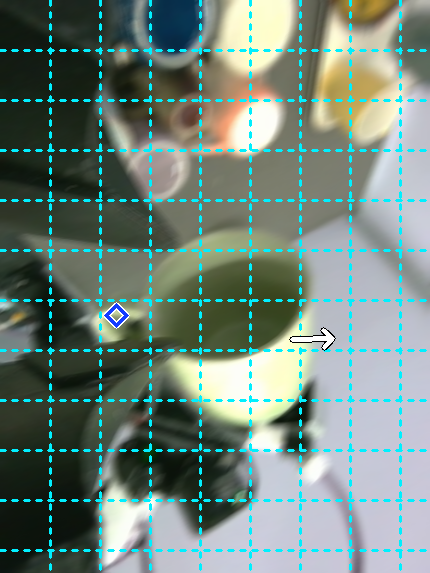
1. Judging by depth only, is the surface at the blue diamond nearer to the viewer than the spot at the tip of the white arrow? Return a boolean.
True
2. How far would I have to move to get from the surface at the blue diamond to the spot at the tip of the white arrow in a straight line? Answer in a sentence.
The 3D distance between the surface at the blue diamond and the spot at the tip of the white arrow comes to 0.736 m.
